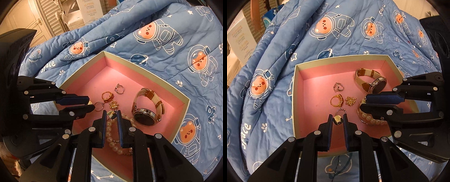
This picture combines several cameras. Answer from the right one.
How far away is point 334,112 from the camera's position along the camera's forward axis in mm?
147

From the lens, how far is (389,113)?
7.7 cm

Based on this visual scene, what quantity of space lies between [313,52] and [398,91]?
19.2 centimetres

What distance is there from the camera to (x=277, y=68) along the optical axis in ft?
0.47

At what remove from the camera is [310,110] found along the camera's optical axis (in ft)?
0.48

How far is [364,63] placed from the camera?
6.67 inches

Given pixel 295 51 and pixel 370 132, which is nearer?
pixel 370 132

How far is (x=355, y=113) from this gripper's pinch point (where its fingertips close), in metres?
0.03

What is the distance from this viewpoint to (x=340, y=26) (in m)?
0.16

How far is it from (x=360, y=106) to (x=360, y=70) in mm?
87

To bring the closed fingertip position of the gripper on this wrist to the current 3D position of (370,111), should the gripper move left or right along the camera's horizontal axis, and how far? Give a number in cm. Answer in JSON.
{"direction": "right", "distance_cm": 4.4}

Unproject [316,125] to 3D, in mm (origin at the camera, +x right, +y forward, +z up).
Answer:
(-37, 135, -53)

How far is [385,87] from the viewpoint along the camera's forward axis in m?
0.17

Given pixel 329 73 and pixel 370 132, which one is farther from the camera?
pixel 329 73

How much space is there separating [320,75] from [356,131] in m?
0.14

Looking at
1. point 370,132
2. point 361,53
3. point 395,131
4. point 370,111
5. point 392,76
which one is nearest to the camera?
point 395,131

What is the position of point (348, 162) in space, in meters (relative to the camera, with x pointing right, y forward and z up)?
(0.017, 0.107, -0.111)

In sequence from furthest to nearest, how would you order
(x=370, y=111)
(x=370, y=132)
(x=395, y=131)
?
(x=370, y=132), (x=370, y=111), (x=395, y=131)

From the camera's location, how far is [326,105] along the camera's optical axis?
151mm

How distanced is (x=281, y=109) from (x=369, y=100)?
0.16 m

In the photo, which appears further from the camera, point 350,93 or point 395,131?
point 350,93

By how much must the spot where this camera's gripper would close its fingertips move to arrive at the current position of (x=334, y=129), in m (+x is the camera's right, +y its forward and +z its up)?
(-0.007, 0.003, -0.024)

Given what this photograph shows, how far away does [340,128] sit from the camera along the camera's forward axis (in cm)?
13.5

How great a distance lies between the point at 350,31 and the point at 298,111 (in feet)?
0.72

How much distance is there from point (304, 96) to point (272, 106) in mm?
76

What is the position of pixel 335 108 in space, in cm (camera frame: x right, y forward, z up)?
(-0.5, 15.0, -2.5)

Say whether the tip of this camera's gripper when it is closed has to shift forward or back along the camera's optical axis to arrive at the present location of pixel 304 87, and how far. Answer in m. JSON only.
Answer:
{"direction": "forward", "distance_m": 0.036}
